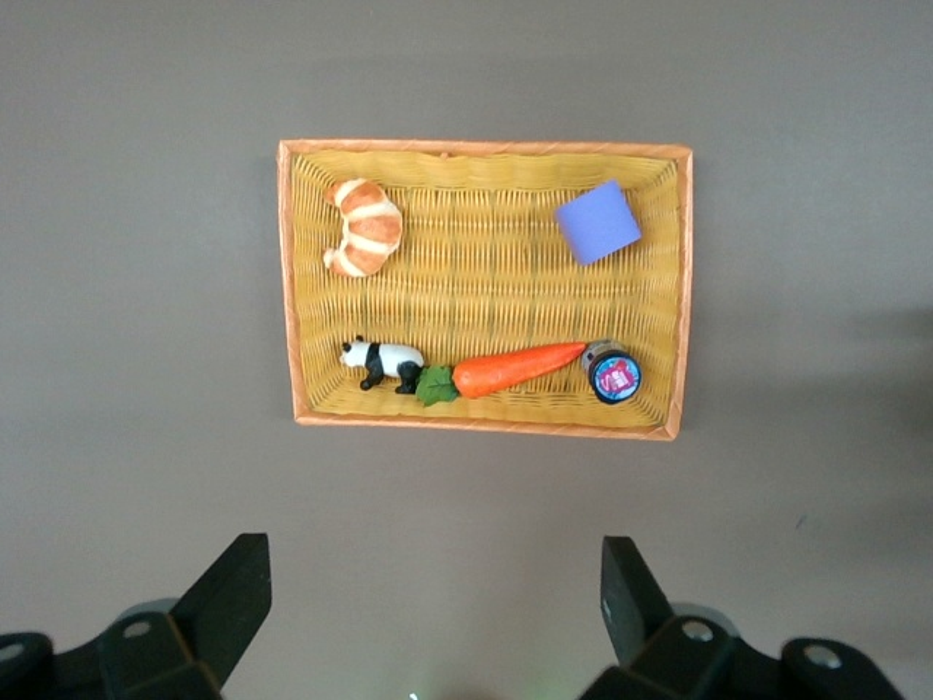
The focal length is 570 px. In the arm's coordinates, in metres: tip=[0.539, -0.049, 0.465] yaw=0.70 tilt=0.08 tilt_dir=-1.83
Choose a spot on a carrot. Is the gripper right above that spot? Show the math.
Carrot: at (493, 372)
Going straight down, the gripper lands at: (491, 356)
Gap right in the image: about 0.003 m
Gap up in the image: about -0.015 m
Image right, in the arm's axes = (cos(yaw), sin(yaw)) = (cos(0.70), sin(0.70)) = (0.765, 0.644)
Image up, in the arm's axes = (-sin(yaw), cos(yaw)) = (-0.644, 0.765)
Move = gap right * image right + gap up * image up = 0.003 * (0.765, 0.644) + (-0.015) * (-0.644, 0.765) = (0.012, -0.010) m
New position = tip + move = (0.539, -0.049) + (0.012, -0.010) = (0.551, -0.059) m
Distance to move = sqrt(0.012^2 + (-0.010)^2) = 0.016 m
Lined up (within 0.02 m)? 0.016 < 0.02, so yes
